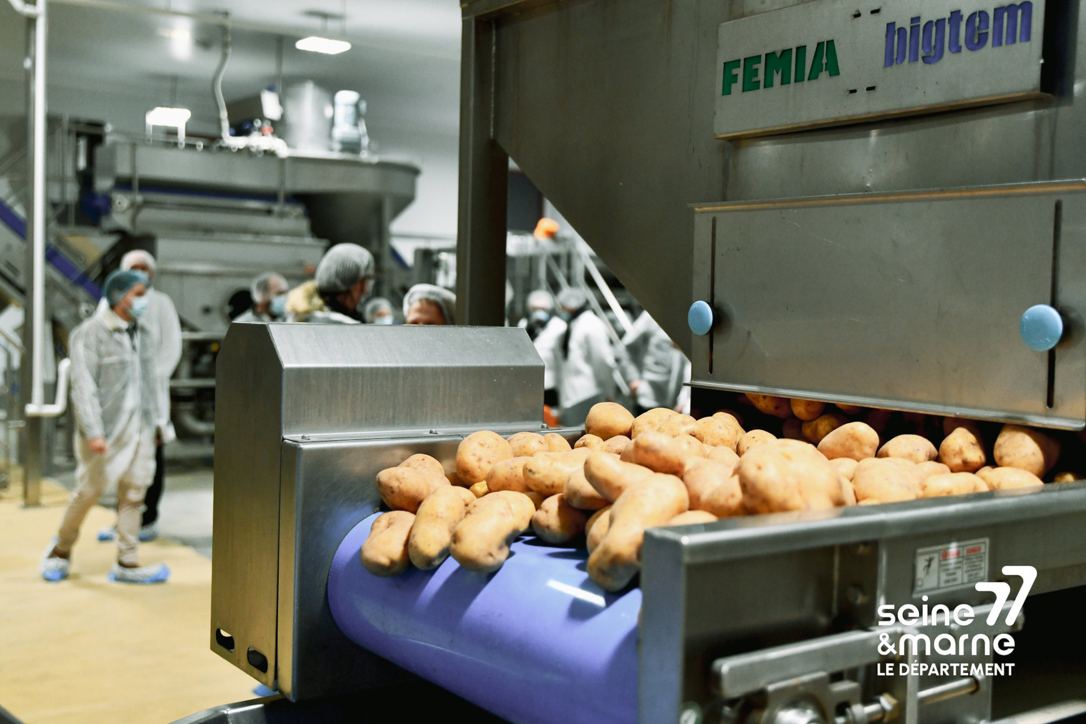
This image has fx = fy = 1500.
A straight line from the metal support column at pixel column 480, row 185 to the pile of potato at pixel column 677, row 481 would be 4ft long.
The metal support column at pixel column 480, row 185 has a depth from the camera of 9ft.
